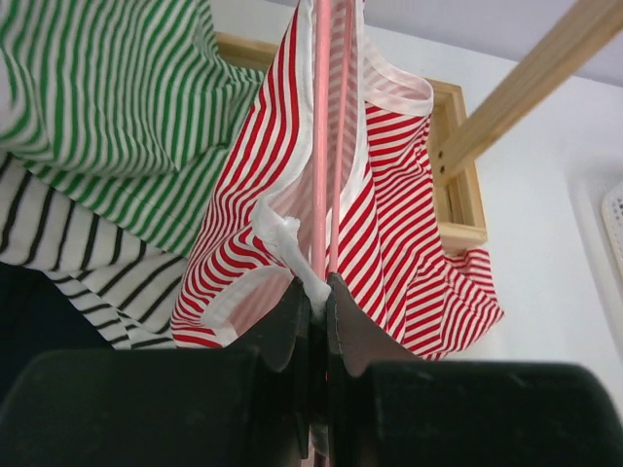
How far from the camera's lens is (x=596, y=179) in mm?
606

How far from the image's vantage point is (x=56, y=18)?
20.5 cm

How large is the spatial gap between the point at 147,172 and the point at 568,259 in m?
0.542

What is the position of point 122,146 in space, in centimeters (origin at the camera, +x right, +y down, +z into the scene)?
(-12.6, -5.7, 24.5)

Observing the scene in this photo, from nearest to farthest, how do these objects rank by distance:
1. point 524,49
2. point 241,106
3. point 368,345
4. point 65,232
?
point 368,345
point 65,232
point 241,106
point 524,49

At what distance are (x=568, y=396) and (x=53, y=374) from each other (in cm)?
4.5

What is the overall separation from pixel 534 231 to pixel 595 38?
11.29 inches

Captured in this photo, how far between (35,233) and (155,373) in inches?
10.14

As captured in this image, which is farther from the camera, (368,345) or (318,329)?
(318,329)

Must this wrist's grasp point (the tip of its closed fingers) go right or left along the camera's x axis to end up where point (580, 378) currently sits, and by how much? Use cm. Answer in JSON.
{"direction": "right", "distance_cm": 2.2}

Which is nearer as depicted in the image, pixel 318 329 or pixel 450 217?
pixel 318 329

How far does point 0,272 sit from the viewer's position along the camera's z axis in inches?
11.74

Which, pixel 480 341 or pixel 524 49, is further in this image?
pixel 524 49

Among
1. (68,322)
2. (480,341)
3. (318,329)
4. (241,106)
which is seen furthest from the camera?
(480,341)

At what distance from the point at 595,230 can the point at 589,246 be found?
36 millimetres

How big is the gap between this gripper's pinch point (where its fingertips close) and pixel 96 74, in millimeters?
198

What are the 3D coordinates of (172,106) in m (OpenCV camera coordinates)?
(-0.119, -0.106, 0.313)

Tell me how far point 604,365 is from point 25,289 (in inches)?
24.80

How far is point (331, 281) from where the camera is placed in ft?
0.436

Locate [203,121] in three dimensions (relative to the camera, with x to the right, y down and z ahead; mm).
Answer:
(-98, -99, 331)

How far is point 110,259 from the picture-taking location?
0.926 feet

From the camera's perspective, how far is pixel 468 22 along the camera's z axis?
0.621 metres

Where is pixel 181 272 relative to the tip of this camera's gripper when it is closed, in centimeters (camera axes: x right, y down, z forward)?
(-12.0, 1.5, 18.6)

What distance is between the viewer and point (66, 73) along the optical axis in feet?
0.671

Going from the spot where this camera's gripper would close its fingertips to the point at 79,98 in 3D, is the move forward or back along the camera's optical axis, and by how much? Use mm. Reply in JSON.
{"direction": "forward", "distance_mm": 61}

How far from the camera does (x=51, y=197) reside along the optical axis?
9.70 inches

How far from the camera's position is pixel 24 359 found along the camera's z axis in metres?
0.309
